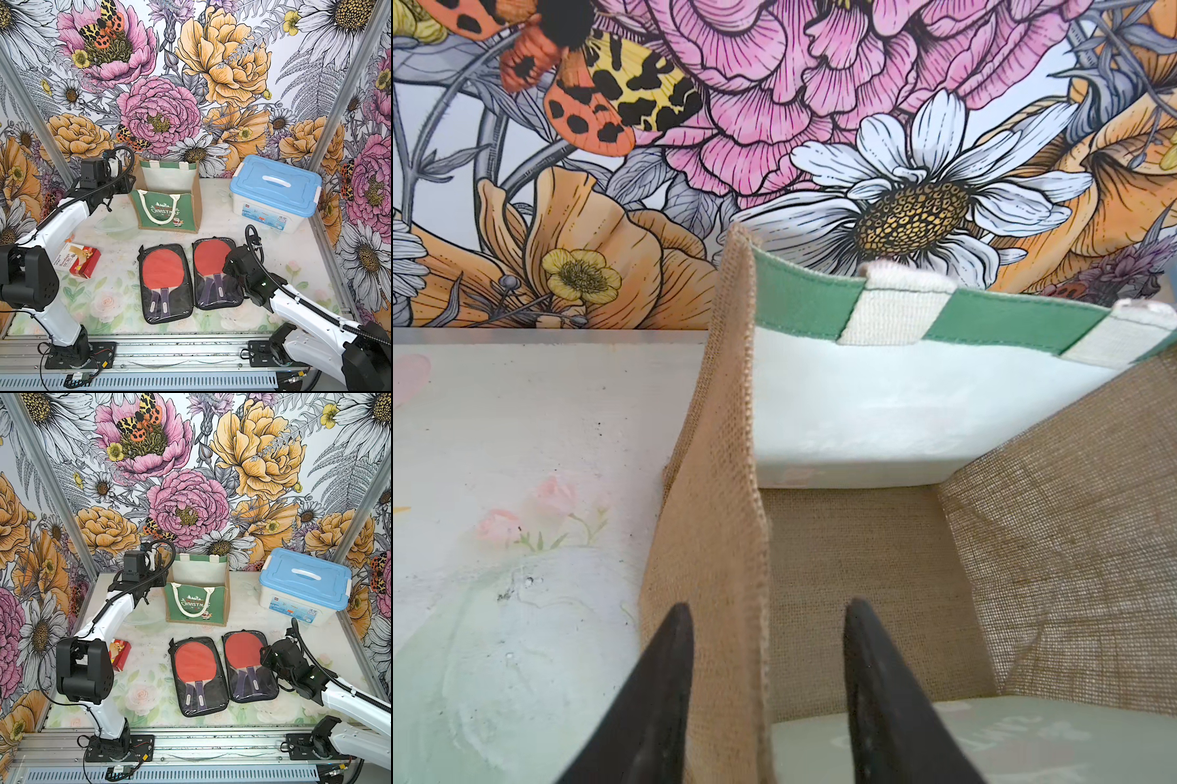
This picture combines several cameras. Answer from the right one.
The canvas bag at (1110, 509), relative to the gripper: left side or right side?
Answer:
Right.
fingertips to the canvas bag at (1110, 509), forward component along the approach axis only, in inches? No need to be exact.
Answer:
About 5 in.
